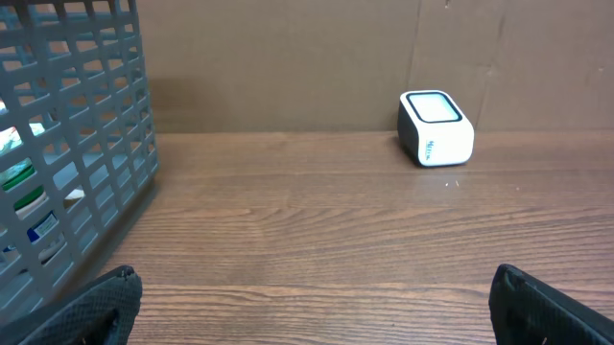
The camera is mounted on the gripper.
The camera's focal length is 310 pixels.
The along-axis distance from the fingertips to the basket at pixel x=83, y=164 works out to 177mm.
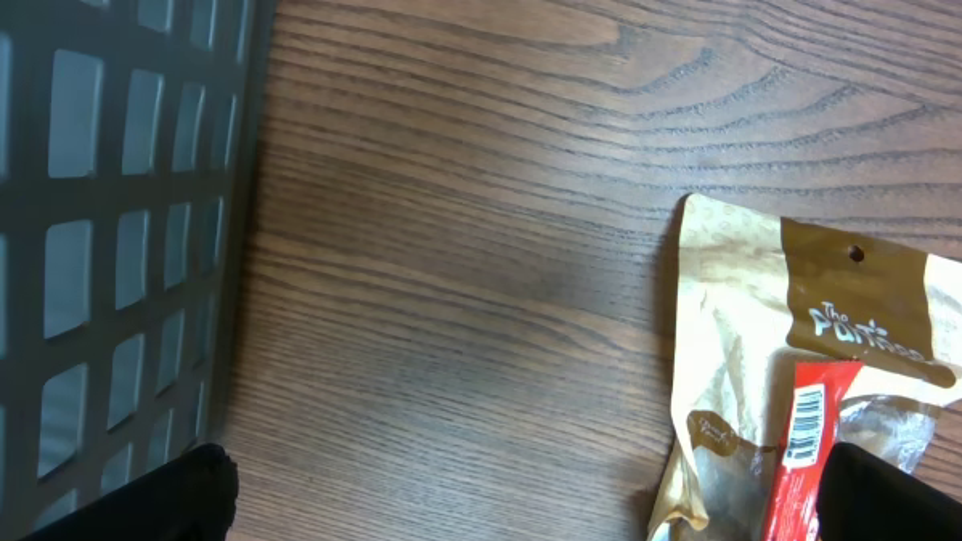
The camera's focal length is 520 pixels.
The along-axis distance from the fingertips to the barcode label works out to 88mm.
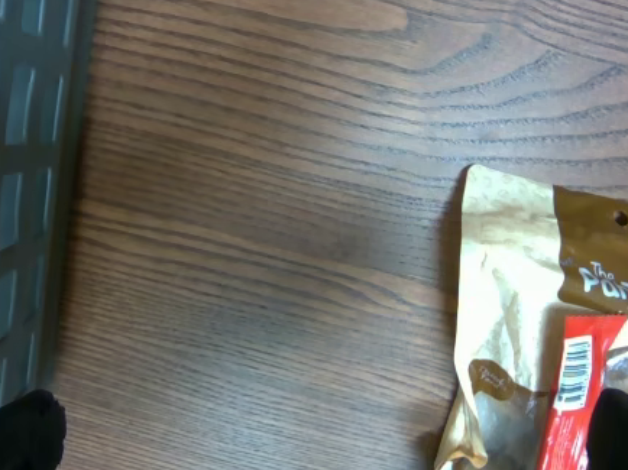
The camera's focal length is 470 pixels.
The along-axis distance from the fingertips to the packet at pixel x=572, y=252 works out to 119mm.
